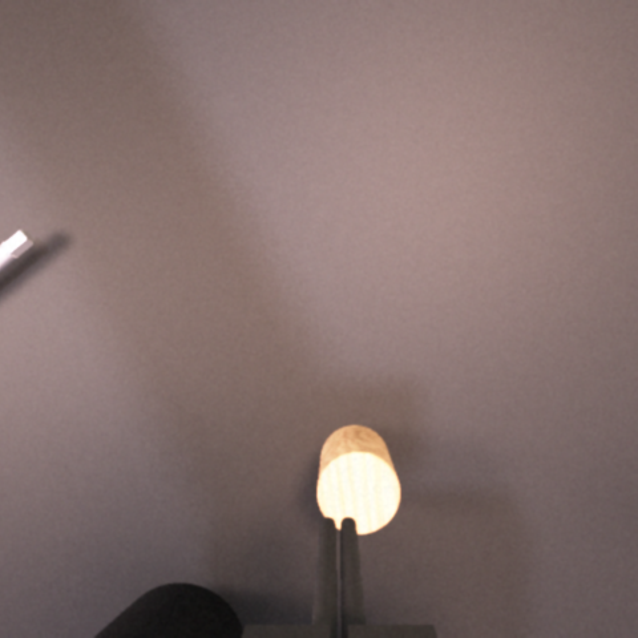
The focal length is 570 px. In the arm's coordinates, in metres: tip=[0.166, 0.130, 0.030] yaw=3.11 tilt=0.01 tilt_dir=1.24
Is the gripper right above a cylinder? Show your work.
Cylinder: at (358, 479)
Where the gripper would land: (338, 490)
Gap right in the picture ≈ 0.007 m
Gap up in the picture ≈ 0.005 m
Picture right, in the arm's axes = (cos(yaw), sin(yaw)) = (cos(3.11), sin(3.11)) = (-1.000, 0.032)
Picture up, in the arm's axes = (-sin(yaw), cos(yaw)) = (-0.032, -1.000)
Move = gap right × picture right + gap up × picture up = 0.007 × (-1.000, 0.032) + 0.005 × (-0.032, -1.000) = (-0.007, -0.005) m
New position = tip + move = (0.166, 0.130) + (-0.007, -0.005) = (0.159, 0.125) m
Length of the move = √((-0.007)² + (-0.005)²) = 0.009 m
Lined up (within 0.02 m)? 0.009 < 0.02, so yes
